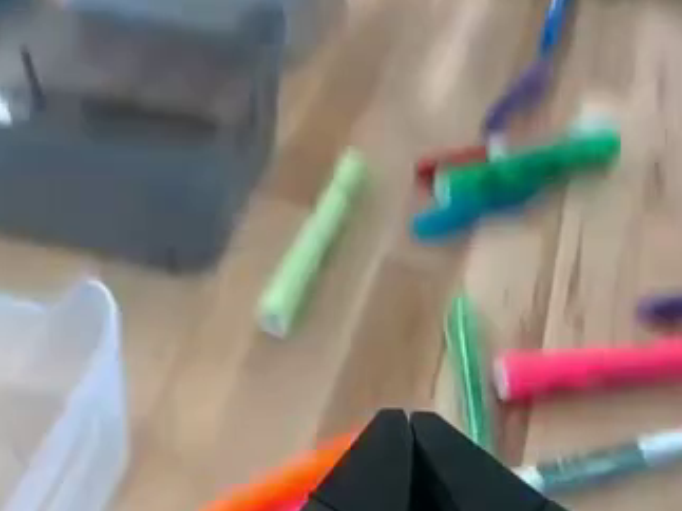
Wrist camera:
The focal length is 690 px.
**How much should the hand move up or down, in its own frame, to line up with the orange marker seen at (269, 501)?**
9.8 cm down.

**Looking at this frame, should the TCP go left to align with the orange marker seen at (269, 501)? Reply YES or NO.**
YES.

